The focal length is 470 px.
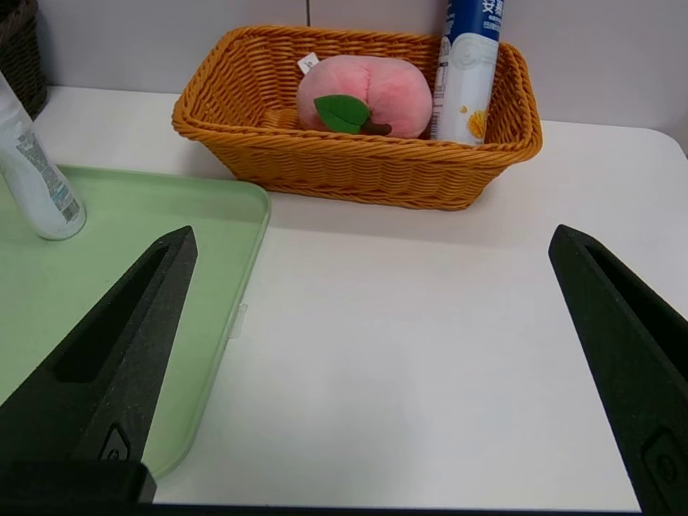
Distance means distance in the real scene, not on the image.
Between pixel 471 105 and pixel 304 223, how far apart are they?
0.578 feet

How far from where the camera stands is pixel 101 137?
1.644 ft

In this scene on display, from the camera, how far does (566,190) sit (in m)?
0.46

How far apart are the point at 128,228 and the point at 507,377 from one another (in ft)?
1.08

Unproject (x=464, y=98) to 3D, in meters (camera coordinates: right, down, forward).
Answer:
(0.102, -0.136, 0.403)

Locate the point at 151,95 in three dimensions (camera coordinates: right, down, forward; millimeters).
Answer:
(-234, -197, 561)

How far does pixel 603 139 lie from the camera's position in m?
0.51

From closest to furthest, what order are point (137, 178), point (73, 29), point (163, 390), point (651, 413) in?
point (651, 413)
point (163, 390)
point (137, 178)
point (73, 29)

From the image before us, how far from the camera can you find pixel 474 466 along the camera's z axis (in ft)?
0.91

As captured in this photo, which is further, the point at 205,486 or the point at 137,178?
the point at 137,178

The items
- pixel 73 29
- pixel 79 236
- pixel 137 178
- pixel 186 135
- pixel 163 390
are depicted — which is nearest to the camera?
pixel 163 390

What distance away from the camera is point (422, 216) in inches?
16.74

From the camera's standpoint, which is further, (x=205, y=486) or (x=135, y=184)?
(x=135, y=184)

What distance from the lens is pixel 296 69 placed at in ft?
1.63

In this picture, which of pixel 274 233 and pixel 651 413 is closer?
pixel 651 413

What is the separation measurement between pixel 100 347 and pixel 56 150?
496 millimetres

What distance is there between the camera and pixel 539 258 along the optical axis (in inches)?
15.55

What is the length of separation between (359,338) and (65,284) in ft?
0.77

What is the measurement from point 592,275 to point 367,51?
0.43 metres

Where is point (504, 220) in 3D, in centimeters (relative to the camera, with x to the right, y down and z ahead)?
(14.5, -3.4, 42.5)

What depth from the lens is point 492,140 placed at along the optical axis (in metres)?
0.43

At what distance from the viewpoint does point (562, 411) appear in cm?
30.3

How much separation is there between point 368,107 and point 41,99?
0.40 m
